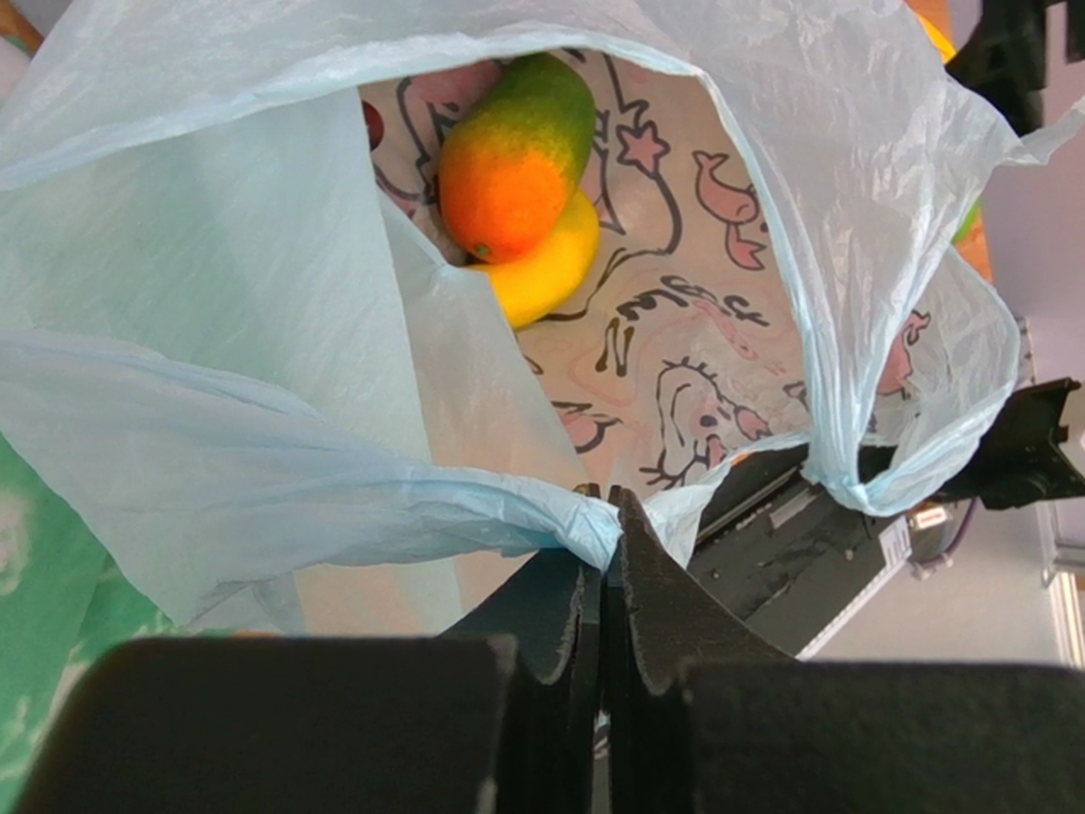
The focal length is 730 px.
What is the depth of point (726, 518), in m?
0.50
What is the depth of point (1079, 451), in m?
0.51
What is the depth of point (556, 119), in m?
0.34
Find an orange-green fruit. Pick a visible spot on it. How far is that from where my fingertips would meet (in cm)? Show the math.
Where the fingertips would meet: pixel (604, 504), depth ≈ 14.9 cm
Orange-green fruit: pixel (516, 148), depth ≈ 32.7 cm
Ahead = object depth − fingertip depth = 32.7 − 14.9 = 17.8 cm
Right of the fingertips ≈ -4.1 cm
Down from the fingertips ≈ -13.7 cm
Total distance = √(ahead² + right² + down²) = √(17.8² + (-4.1)² + (-13.7)²) = 22.8 cm
